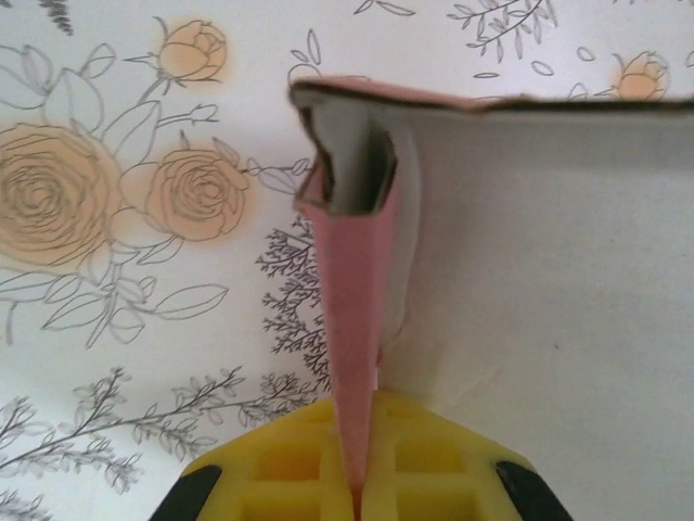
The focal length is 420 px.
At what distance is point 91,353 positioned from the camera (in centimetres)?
11.7

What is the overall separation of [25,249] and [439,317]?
0.389 ft

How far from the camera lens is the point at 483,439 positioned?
70 mm

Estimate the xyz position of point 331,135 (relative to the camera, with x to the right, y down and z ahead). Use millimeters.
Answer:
(-6, -37, 124)

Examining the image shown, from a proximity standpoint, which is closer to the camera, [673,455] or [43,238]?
[43,238]

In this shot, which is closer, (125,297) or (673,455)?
(125,297)

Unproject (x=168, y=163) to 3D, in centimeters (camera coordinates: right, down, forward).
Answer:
(-5.1, -2.8, 11.9)

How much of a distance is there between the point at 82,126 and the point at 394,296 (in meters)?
0.100

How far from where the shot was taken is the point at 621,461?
137mm

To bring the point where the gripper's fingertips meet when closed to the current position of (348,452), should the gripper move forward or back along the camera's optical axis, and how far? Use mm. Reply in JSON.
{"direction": "back", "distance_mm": 28}

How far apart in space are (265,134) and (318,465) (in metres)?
0.090

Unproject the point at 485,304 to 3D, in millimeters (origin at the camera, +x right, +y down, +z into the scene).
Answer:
(41, 13, 130)

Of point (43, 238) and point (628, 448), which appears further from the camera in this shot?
point (628, 448)

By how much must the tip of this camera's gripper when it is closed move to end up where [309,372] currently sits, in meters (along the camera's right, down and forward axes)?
(-0.014, -0.001, 0.032)

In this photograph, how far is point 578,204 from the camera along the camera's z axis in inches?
5.18

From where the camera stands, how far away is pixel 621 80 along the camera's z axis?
13.6 cm

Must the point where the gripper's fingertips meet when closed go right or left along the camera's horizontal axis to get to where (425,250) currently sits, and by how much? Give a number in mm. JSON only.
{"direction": "right", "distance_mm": 21}

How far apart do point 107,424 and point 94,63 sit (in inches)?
3.97

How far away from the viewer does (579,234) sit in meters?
0.132

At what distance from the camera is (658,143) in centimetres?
13.4

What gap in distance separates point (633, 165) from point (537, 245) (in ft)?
0.136

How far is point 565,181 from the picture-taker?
5.16 inches

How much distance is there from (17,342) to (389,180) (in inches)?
4.47

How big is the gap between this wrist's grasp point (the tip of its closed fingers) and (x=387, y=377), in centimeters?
3.5

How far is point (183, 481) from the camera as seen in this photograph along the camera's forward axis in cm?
6.0
